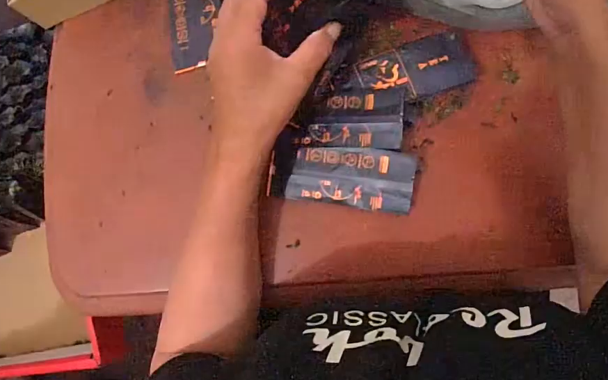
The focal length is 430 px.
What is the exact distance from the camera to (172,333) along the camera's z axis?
34.3cm

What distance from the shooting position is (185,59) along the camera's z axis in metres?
0.42

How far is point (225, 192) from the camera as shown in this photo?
33.0 centimetres

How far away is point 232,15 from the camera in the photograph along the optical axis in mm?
307

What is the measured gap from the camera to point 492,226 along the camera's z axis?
382 mm

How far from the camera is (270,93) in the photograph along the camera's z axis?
12.35 inches

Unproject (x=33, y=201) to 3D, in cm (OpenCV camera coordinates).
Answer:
(-37.5, -0.2, 51.0)

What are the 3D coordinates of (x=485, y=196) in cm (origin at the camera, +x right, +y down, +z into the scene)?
(17.3, 0.1, 38.6)

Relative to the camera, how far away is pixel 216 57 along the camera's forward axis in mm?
314

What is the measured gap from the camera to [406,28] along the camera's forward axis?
0.41m

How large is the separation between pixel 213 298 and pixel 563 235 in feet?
1.12

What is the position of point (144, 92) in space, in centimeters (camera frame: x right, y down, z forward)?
(-16.5, -10.8, 42.0)

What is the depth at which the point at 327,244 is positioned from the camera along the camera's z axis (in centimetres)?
39.3
